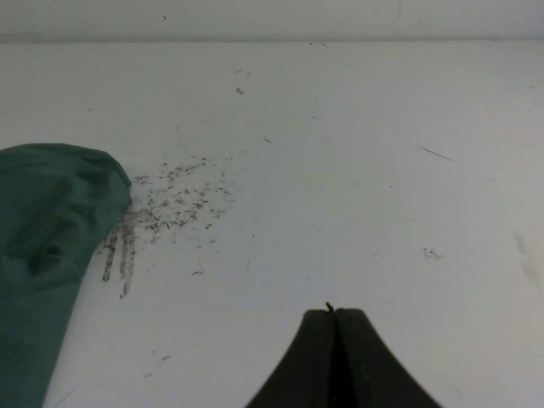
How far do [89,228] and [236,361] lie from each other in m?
0.14

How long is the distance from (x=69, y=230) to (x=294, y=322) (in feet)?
0.52

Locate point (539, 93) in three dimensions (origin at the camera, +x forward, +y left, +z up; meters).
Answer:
(0.555, -0.298, 0.123)

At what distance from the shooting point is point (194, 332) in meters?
0.29

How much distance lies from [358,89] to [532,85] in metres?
0.20

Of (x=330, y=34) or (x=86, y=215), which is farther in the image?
(x=330, y=34)

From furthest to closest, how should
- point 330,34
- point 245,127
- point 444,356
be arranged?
1. point 330,34
2. point 245,127
3. point 444,356

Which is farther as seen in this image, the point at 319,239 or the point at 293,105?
the point at 293,105

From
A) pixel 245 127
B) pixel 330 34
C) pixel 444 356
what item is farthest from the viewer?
pixel 330 34

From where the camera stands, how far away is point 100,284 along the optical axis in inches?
12.53

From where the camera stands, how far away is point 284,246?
0.35 metres

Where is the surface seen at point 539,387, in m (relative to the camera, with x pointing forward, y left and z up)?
(0.081, -0.044, -0.030)

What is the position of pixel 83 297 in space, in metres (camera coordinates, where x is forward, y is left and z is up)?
(0.310, 0.110, -0.055)

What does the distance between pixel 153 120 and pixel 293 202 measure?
192 mm

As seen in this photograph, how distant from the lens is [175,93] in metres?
0.56

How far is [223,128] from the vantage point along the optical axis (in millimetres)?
494

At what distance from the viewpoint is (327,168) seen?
0.43 meters

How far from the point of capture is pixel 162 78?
591 mm

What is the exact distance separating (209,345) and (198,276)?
51 millimetres

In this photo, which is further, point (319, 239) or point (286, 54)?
point (286, 54)

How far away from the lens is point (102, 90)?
1.855ft

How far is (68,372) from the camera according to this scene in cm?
27.2

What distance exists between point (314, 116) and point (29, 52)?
1.257 feet
